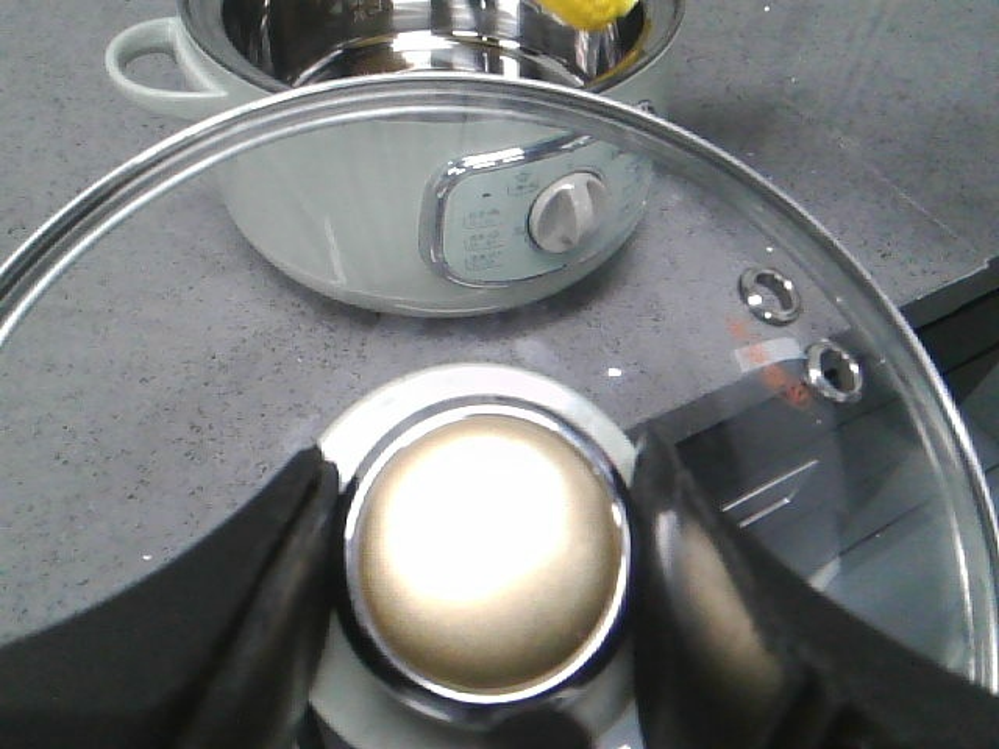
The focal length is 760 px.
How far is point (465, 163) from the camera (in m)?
0.306
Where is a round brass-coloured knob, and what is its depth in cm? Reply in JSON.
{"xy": [487, 550], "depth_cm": 10.4}
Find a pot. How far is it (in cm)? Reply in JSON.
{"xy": [428, 250], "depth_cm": 33.9}
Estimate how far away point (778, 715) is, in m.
0.071
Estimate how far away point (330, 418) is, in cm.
36.6
